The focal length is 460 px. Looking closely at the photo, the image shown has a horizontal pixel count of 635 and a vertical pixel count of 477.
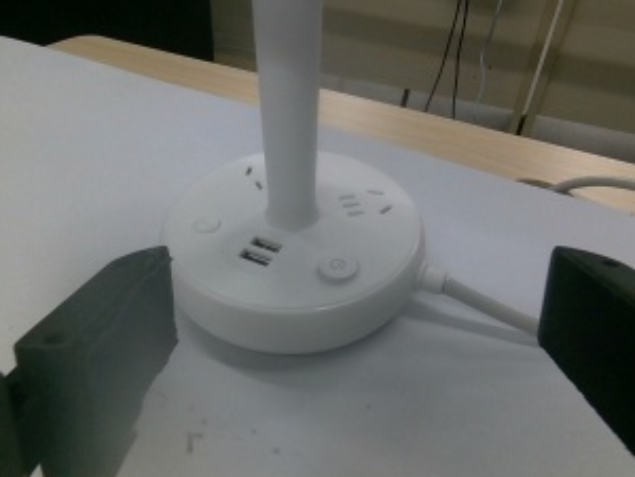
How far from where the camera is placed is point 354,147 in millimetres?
307

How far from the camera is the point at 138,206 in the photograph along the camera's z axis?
0.839 feet

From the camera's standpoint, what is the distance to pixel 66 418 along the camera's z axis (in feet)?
0.21

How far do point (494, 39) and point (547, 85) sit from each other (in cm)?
19.4

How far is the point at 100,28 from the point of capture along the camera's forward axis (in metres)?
0.96

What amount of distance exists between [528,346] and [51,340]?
17.7cm

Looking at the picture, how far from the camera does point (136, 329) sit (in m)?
0.08

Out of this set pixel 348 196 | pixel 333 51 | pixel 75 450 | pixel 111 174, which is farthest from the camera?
pixel 333 51

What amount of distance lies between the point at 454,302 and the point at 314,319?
0.241ft

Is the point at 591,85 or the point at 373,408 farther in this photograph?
the point at 591,85

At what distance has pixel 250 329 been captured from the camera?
168 millimetres

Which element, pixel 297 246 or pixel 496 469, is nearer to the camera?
pixel 496 469

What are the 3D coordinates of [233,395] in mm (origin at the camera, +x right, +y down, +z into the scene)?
(-31, 58, 169)

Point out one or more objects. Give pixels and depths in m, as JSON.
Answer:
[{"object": "round button", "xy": [337, 270], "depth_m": 0.175}]

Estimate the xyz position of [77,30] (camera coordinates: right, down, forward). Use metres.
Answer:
(-0.483, -0.417, 0.917)

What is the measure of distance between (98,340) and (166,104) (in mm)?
322

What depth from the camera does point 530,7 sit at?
1174mm

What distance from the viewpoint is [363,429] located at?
0.16m
